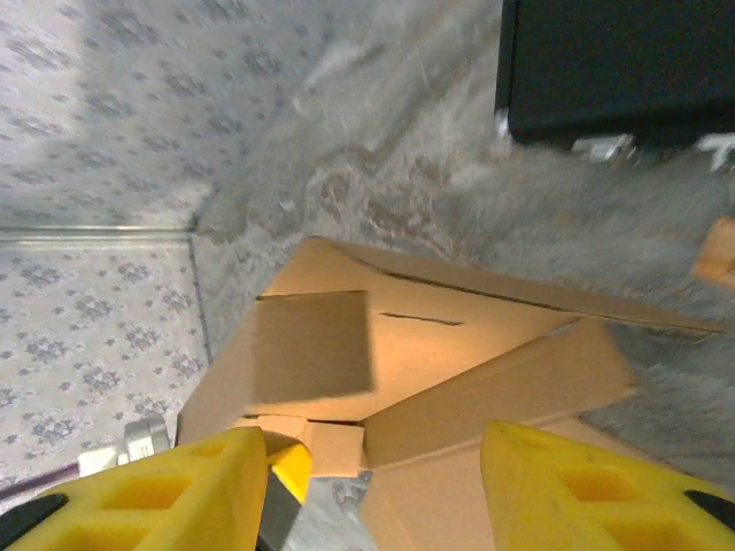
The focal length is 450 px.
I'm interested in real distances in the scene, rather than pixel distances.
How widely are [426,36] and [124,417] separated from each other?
0.679 m

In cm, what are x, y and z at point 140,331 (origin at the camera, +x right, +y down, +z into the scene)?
(-38.1, 9.2, 74.3)

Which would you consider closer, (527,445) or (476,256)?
(527,445)

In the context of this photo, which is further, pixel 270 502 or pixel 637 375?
pixel 270 502

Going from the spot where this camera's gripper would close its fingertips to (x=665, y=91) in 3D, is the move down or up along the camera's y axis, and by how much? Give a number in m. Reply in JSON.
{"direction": "up", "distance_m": 0.106}

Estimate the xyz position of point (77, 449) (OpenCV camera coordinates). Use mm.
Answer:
(-422, 251, 642)

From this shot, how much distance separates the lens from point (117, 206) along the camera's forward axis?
699 mm

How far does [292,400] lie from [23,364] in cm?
69.5

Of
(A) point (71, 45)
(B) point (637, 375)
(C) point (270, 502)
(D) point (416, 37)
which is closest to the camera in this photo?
(B) point (637, 375)

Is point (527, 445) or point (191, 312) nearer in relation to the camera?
point (527, 445)

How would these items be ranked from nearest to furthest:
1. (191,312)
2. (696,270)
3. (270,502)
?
(696,270) < (270,502) < (191,312)

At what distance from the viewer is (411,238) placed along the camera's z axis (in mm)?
370

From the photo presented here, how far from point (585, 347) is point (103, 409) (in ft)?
2.352

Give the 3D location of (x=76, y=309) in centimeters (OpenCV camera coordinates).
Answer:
(-45.9, 5.2, 69.7)

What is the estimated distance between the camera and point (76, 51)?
1.357ft

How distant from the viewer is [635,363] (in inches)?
9.53

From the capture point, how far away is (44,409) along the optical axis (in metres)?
0.635

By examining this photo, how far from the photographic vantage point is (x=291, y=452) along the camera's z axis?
31.7 centimetres

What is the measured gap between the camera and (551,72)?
20.2cm

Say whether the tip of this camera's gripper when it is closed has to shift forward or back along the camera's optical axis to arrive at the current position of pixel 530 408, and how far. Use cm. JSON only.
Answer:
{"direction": "forward", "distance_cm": 11.5}

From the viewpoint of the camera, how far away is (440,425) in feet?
0.876

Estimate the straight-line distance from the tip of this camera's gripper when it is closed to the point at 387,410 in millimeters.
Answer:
237

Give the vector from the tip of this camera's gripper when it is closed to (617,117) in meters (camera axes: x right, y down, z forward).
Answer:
(0.102, -0.101, 0.092)

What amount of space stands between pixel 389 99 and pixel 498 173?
13.3 centimetres

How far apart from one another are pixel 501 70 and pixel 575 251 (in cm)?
11.3

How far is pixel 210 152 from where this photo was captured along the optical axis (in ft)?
2.040

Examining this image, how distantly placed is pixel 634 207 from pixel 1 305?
0.792 meters
